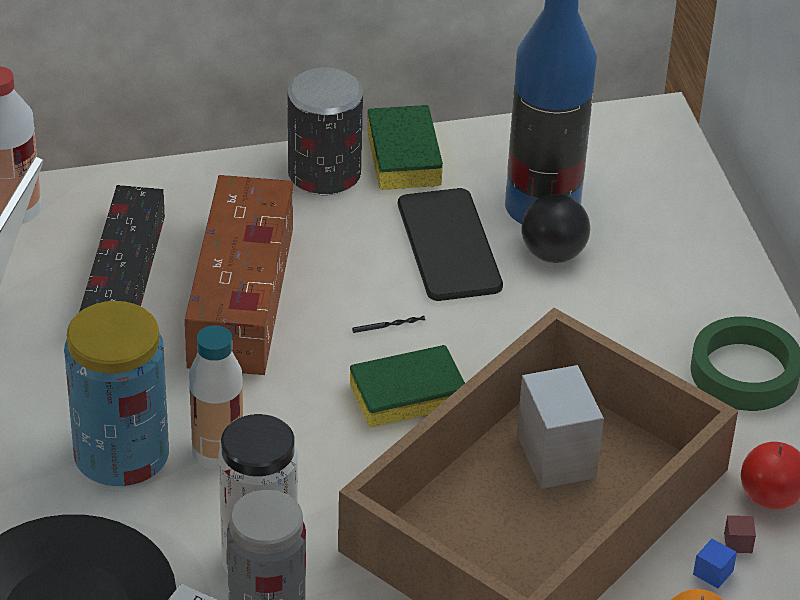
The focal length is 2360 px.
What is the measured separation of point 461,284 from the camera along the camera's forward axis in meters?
2.260

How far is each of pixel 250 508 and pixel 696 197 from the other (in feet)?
2.380

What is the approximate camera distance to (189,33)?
239.7cm

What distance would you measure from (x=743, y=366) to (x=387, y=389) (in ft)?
1.114

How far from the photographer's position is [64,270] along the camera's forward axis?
227.0 centimetres

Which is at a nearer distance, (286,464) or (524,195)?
(286,464)

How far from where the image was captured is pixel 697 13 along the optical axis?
13.348 ft

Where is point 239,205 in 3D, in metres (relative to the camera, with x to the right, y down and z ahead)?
(-0.153, -0.090, 2.252)

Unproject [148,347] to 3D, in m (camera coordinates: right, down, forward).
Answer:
(-0.210, 0.040, 1.975)

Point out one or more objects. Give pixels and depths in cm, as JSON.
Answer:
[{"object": "can", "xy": [325, 131], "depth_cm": 230.3}, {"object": "cube", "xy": [740, 533], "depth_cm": 201.6}]

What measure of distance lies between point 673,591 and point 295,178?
0.617 m

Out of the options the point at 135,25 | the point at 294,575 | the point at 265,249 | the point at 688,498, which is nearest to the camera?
the point at 294,575

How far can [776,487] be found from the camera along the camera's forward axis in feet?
6.667

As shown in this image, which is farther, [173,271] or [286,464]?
[173,271]

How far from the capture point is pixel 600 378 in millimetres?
2134

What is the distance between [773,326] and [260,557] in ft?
2.020

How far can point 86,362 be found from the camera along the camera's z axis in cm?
196.7

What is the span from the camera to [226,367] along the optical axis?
2.012 meters
